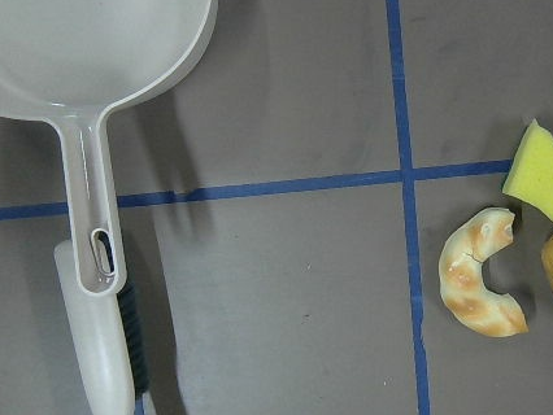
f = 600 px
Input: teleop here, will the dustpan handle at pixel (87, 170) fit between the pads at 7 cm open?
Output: yep
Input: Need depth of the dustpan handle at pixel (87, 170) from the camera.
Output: approx. 41.5 cm
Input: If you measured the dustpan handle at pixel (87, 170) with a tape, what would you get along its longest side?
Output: approx. 12.6 cm
